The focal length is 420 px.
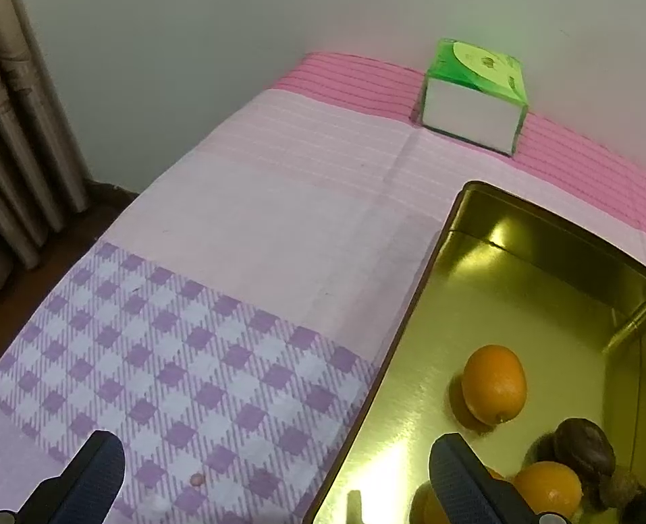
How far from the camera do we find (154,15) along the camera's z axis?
0.54 meters

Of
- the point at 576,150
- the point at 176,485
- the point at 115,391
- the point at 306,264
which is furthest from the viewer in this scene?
the point at 576,150

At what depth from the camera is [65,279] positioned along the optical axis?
0.802ft

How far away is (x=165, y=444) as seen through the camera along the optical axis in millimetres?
183

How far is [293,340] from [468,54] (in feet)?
1.13

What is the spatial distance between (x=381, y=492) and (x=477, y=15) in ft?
1.54

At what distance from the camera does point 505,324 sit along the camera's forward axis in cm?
24.1

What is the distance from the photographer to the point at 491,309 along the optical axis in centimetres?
24.7

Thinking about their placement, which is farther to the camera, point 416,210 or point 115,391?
point 416,210

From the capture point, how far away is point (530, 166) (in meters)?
0.36

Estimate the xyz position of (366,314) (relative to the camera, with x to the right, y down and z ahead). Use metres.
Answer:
(0.025, 0.030, 0.239)

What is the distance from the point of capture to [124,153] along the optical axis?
84.3 cm

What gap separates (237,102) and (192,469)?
0.58 m

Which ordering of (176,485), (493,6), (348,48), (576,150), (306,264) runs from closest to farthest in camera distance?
(176,485), (306,264), (493,6), (576,150), (348,48)

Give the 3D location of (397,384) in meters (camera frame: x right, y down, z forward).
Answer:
(0.041, 0.064, 0.211)

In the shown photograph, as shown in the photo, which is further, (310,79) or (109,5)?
(109,5)

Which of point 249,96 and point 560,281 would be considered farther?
point 249,96

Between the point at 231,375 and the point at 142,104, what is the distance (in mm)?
683

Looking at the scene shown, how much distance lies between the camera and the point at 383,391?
20.7 centimetres

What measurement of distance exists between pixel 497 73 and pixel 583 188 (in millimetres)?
137

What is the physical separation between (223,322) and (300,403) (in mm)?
66

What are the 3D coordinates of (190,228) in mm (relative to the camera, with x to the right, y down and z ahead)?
(-91, -24, 277)

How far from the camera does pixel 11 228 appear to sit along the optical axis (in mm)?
770
